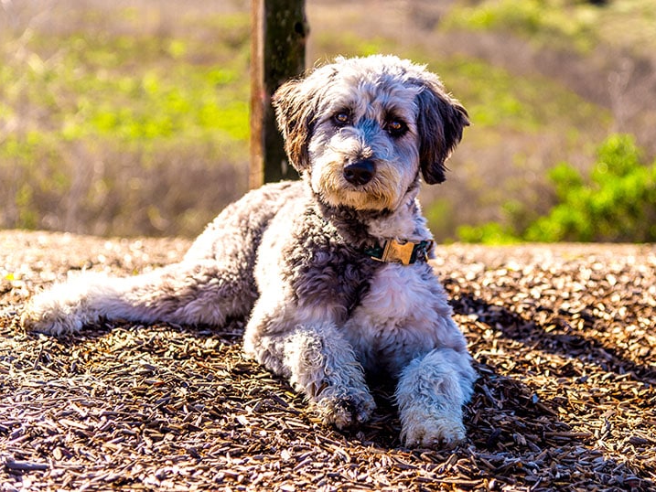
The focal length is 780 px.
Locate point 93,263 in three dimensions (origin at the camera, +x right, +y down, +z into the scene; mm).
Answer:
(-2121, 162, 7111)

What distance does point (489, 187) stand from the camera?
56.0 ft

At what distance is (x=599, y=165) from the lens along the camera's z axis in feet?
40.6

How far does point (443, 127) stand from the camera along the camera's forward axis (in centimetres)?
473

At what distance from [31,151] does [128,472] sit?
42.1 feet

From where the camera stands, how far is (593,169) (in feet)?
43.5

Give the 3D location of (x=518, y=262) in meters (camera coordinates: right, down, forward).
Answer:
(1.82, 0.15, 7.47)

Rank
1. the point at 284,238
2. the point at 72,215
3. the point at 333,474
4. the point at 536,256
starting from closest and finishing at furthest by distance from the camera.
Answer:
1. the point at 333,474
2. the point at 284,238
3. the point at 536,256
4. the point at 72,215

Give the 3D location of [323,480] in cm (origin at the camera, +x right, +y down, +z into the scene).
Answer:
(-2, 114, 380)

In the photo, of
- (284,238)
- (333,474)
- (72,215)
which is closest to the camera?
(333,474)

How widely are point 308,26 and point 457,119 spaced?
2.50 metres

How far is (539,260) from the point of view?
7593 millimetres

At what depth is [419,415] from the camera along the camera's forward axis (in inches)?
164

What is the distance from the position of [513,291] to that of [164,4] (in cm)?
2447

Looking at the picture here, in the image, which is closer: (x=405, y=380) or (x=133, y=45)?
(x=405, y=380)

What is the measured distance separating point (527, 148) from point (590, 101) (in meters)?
7.46

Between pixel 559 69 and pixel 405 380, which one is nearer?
pixel 405 380

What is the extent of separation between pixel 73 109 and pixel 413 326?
16794mm

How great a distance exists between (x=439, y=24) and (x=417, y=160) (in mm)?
28342

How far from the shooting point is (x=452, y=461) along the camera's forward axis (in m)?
3.99

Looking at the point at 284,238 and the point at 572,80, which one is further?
the point at 572,80

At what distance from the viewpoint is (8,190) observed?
14191 millimetres

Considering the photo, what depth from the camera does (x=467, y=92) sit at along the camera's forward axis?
2379 centimetres
